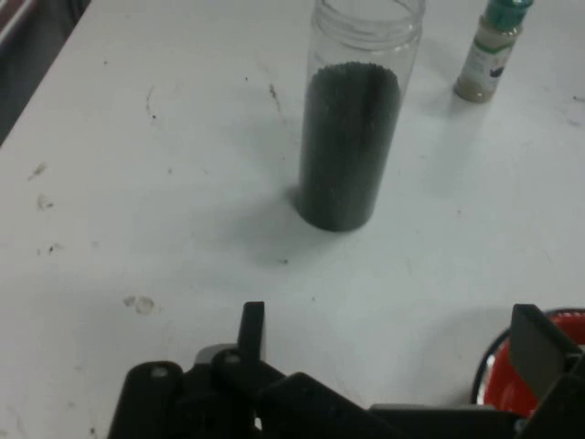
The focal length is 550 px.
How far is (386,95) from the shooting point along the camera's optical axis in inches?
12.95

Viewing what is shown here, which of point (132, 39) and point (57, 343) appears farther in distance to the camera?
point (132, 39)

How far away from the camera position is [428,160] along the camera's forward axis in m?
0.486

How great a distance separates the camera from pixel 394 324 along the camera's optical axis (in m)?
0.381

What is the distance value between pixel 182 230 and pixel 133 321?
0.265ft

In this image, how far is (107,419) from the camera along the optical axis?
0.330 meters

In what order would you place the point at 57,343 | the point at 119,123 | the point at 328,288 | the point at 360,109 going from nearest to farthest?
1. the point at 360,109
2. the point at 57,343
3. the point at 328,288
4. the point at 119,123

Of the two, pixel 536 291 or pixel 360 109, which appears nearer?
pixel 360 109

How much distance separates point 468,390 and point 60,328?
0.874 feet

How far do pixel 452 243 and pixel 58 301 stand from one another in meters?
0.289

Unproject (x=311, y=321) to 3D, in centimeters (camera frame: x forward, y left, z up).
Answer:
(37.9, -1.3, -7.0)

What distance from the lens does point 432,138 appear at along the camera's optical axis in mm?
505

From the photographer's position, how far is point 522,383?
1.081 ft

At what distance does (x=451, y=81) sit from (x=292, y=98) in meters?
0.165

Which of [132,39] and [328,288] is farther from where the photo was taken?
[132,39]

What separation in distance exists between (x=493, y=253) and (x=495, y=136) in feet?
0.453

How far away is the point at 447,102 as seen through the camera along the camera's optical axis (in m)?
0.539

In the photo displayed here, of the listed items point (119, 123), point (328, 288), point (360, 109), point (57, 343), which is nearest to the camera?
point (360, 109)

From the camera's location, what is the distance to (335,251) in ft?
1.369

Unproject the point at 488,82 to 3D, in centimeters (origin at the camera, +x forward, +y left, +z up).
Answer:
(52.3, -18.4, 12.8)

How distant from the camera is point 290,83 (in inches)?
21.41

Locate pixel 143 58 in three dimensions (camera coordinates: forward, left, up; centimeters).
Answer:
(55.6, 14.8, 16.1)

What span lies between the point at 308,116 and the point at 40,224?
21.9cm
